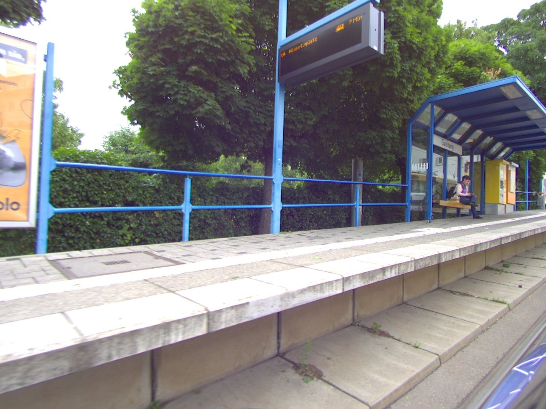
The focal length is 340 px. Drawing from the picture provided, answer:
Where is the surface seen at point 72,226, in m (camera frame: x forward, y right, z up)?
(5.95, -3.66, -0.38)

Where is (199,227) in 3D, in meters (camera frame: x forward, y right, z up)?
(8.23, -1.82, -0.55)

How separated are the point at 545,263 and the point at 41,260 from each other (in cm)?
1023

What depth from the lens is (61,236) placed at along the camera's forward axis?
19.3 feet

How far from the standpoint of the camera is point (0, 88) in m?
3.03

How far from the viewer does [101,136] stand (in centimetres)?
1188

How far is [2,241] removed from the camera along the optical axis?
5.31 m

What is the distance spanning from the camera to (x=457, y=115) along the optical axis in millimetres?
10286

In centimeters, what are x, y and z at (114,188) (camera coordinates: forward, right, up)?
(637, -308, 30)

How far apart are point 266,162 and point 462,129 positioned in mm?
7224

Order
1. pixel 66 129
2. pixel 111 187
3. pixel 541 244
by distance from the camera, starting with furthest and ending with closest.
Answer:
pixel 66 129 → pixel 541 244 → pixel 111 187

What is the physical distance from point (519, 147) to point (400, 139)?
8.14 meters

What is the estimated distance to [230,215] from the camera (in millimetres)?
9035

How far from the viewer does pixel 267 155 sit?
888 cm

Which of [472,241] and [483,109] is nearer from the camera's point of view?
[472,241]

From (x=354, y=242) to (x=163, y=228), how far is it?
426 centimetres

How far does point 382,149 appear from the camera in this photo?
949cm

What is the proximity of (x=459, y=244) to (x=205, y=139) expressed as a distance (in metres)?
4.81

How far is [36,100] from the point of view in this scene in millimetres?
3209

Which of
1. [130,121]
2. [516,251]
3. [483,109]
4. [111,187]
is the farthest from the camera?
[483,109]

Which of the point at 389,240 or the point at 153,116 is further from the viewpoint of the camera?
the point at 153,116

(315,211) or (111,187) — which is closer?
(111,187)

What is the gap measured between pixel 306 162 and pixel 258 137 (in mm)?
3980
